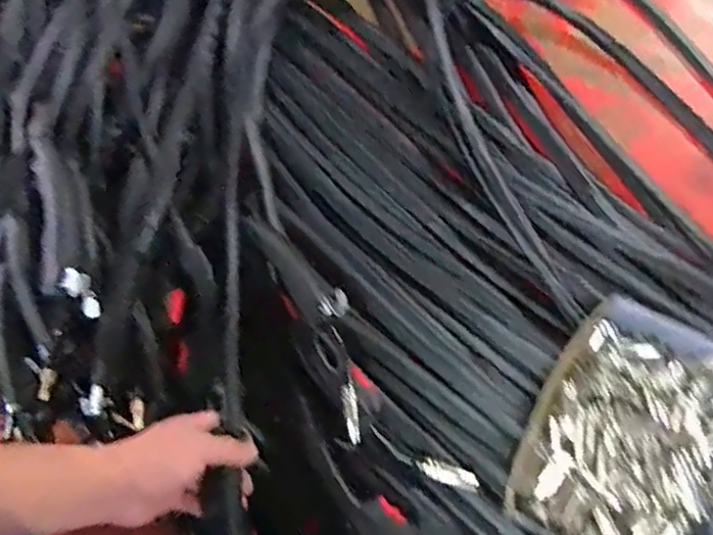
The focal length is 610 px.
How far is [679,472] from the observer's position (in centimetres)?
59.4

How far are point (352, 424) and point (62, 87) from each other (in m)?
0.529

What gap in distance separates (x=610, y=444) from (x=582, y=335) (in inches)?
4.29

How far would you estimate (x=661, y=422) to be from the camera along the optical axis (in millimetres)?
601

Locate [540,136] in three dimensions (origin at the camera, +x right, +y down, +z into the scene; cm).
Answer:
(24.6, -17.5, 82.1)

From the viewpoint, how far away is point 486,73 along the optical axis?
86.0 cm

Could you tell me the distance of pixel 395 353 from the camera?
0.717m

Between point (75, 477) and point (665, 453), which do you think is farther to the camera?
point (665, 453)

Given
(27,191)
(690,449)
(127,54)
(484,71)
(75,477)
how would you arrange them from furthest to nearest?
(484,71) → (127,54) → (27,191) → (690,449) → (75,477)

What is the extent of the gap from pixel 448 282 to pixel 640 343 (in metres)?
0.219

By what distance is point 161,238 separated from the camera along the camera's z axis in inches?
27.08

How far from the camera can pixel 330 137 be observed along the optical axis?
808 millimetres

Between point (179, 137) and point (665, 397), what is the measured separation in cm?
62.6

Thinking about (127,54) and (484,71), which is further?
(484,71)

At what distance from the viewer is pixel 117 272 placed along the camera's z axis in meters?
0.666

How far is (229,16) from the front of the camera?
0.838m

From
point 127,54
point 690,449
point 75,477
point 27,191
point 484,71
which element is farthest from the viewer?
point 484,71

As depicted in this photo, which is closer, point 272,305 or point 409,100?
point 272,305

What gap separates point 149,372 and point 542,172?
0.536 metres

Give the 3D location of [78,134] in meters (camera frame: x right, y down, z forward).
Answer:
(-0.333, -0.159, 0.735)

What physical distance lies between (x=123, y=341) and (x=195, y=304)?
8.3 cm

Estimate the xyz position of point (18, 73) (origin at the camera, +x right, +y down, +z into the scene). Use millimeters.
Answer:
(-429, -247, 781)

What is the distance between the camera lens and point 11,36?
801 millimetres
